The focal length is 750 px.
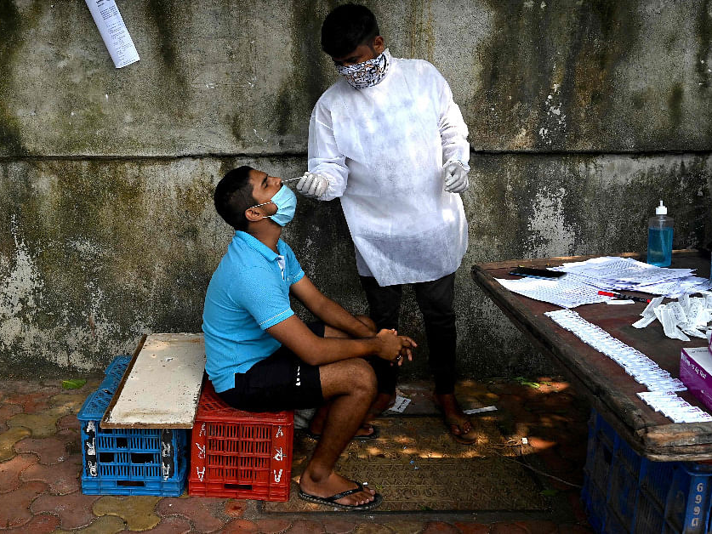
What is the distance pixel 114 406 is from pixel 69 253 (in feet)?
4.47

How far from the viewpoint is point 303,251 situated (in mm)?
3899

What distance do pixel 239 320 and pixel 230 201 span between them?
452 mm

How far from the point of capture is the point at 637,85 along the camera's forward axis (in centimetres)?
373

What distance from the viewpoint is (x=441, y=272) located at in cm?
334

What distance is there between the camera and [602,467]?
2.63 meters

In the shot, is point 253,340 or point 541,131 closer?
point 253,340

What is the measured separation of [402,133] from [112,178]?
5.15 feet

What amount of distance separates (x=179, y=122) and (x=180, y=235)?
0.57 meters

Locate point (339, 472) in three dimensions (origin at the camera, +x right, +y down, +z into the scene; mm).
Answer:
(-65, 842, 3079)

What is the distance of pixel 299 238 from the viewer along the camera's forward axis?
153 inches

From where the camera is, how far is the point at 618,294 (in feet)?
8.40

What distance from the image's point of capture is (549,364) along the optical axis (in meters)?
4.05

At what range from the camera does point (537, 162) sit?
382 centimetres

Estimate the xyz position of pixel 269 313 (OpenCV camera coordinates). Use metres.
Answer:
(-0.31, 0.16, 2.67)

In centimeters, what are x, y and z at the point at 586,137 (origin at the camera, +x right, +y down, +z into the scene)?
(117, -66, 378)

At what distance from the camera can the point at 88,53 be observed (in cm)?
369

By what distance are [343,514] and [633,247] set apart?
2180mm

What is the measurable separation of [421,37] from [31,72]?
191 cm

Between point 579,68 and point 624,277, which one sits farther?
point 579,68

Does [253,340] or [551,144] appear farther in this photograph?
[551,144]
